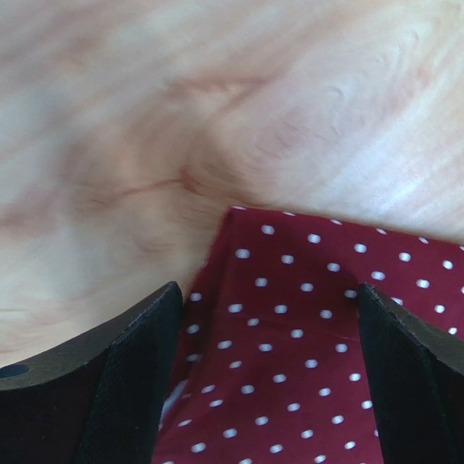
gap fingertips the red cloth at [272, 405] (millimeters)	51
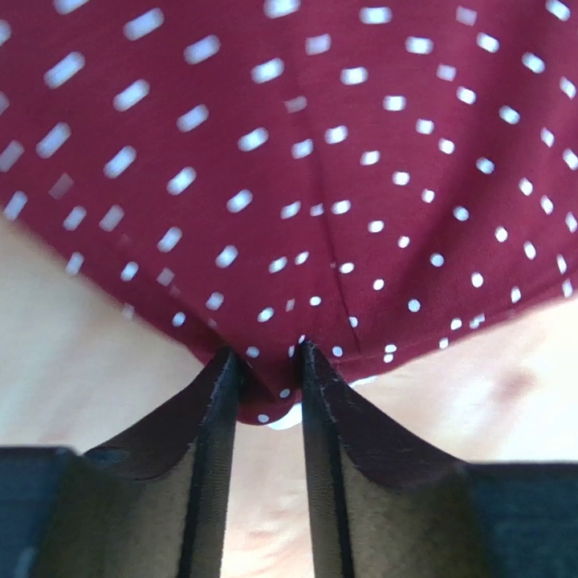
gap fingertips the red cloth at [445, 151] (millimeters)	76
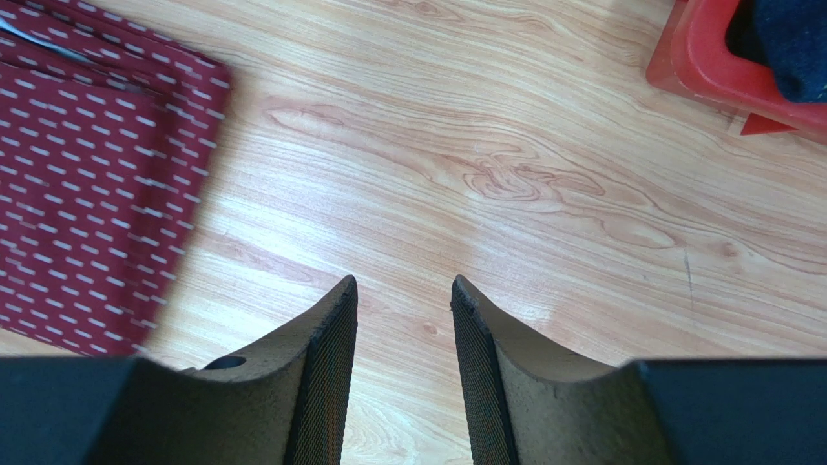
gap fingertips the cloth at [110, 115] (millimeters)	222
